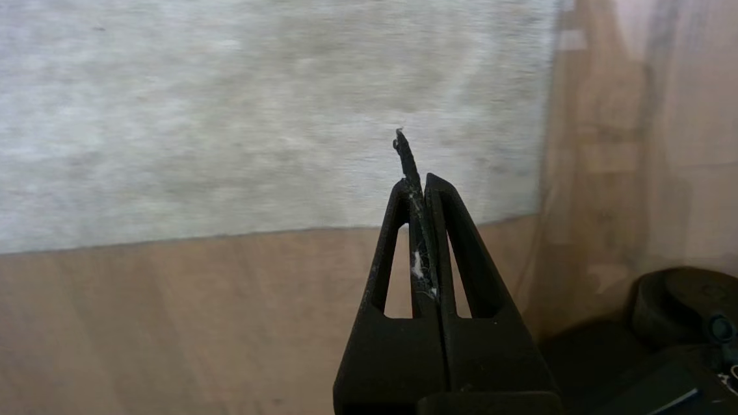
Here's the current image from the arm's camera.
Give me the range from the camera to the spot at (225, 113). A rough figure will do.
Answer:
18in
Distance of the spot at (225, 113) relative to the spot at (107, 142)? A rough figure will do.
Answer:
6in
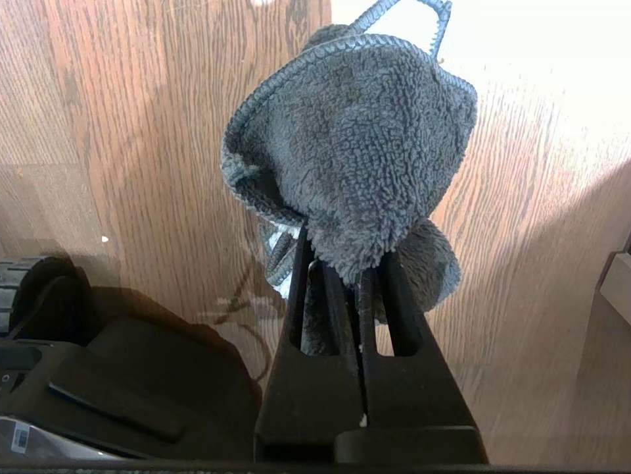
Give me the range from the camera to the spot at (51, 127). A rough figure will do.
Answer:
17in
Distance of the spot at (51, 127) relative to the spot at (56, 335)? A rough figure will do.
Answer:
9in
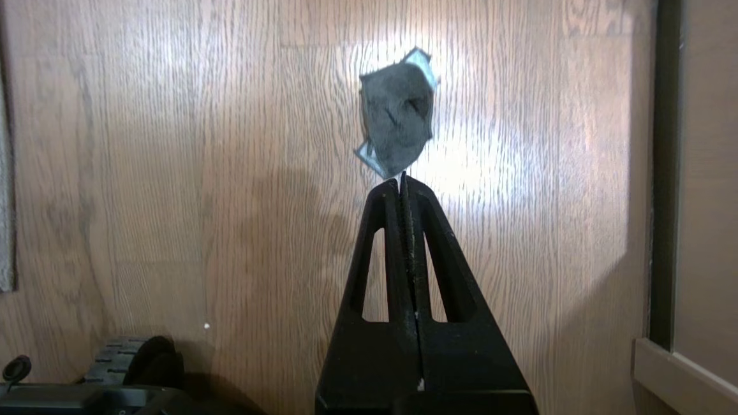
Give me the range from the camera to the spot at (103, 353). A rough figure will do.
Answer:
19in
Distance of the spot at (0, 277) relative to the spot at (342, 268)? A rough figure will do.
Answer:
19in
